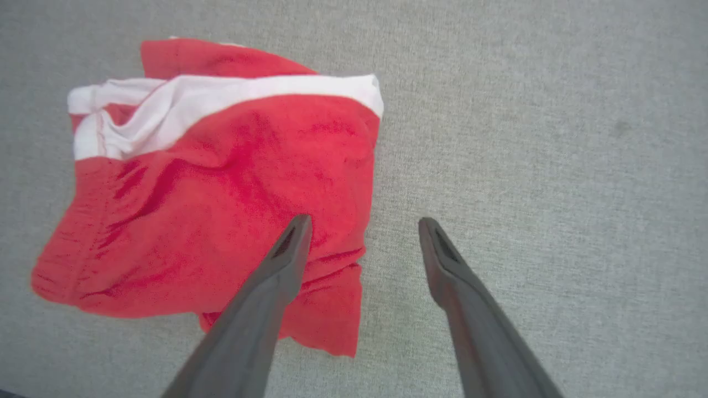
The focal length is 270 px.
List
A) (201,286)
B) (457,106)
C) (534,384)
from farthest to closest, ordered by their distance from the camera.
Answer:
(457,106), (201,286), (534,384)

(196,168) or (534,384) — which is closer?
(534,384)

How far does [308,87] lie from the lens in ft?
0.472

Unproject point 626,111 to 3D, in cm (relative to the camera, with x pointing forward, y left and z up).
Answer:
(16.3, -17.2, 5.4)

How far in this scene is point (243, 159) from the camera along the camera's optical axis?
14.3 cm

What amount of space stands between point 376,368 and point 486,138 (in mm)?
144

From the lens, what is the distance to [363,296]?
0.150 meters

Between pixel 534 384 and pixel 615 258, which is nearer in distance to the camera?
pixel 534 384

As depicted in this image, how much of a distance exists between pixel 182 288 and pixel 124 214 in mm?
50

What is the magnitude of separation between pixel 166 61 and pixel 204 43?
0.025 m

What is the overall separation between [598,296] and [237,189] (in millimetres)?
207

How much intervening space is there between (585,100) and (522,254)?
10.5 cm

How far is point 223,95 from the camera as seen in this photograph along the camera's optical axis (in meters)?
0.141

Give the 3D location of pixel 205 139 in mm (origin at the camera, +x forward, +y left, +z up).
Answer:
(140, 76, 30)

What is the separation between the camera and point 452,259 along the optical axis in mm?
86

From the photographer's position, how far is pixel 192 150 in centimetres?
14.3

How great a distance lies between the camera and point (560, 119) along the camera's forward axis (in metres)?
0.161

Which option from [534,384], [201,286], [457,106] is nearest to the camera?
[534,384]

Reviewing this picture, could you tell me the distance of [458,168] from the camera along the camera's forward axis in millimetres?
157

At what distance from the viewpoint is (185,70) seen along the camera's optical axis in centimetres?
15.4

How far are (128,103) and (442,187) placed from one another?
18.6cm

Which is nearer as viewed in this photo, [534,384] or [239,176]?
[534,384]

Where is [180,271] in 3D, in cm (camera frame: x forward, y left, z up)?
(13.9, 8.9, -3.8)
